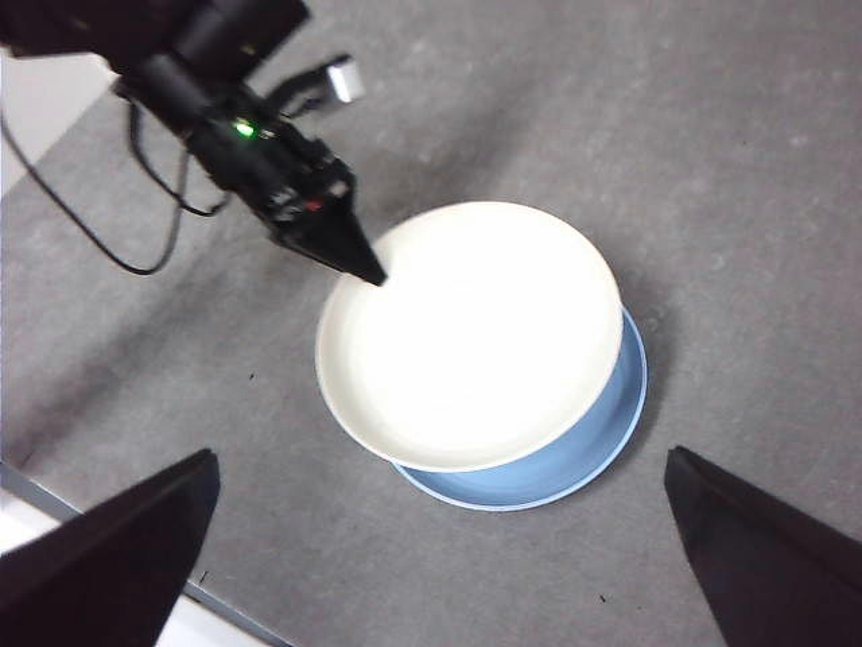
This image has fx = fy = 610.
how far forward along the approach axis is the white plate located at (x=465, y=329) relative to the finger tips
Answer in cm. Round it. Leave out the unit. 28
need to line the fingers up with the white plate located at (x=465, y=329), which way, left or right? right
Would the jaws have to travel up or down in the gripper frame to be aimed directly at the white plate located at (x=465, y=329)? down
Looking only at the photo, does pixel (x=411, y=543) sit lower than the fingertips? yes
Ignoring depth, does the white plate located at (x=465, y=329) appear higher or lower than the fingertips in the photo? higher
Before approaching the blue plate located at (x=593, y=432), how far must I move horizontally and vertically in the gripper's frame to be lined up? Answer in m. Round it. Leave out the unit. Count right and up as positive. [0.10, -0.14]
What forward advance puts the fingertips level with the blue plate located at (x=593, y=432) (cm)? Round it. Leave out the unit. 25
